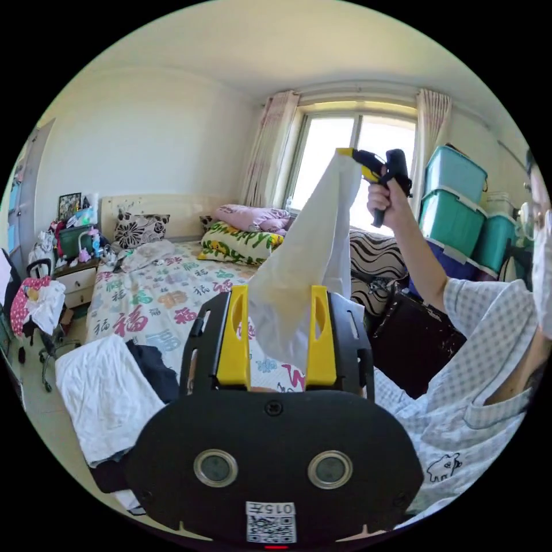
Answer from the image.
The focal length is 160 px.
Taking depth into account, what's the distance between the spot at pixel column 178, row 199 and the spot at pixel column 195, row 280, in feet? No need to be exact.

4 ft

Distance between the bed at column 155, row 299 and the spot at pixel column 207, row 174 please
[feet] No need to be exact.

6 ft

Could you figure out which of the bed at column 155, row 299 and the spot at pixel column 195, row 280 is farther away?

the spot at pixel column 195, row 280

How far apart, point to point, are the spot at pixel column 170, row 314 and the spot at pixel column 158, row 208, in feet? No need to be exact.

5 ft

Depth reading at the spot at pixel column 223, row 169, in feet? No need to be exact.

6 ft

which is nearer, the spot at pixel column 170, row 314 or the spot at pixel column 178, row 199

the spot at pixel column 170, row 314

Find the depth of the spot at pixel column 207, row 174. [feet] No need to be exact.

6 ft

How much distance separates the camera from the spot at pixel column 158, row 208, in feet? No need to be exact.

5 ft

